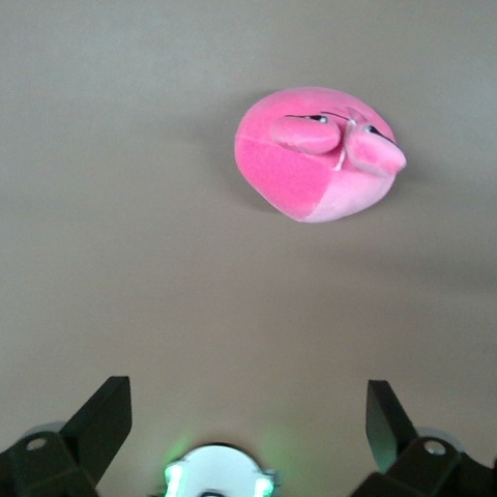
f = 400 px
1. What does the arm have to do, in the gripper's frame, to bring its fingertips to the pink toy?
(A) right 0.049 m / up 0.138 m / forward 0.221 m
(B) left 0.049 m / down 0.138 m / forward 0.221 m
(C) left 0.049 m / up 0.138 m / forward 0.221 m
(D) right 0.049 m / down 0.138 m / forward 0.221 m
A
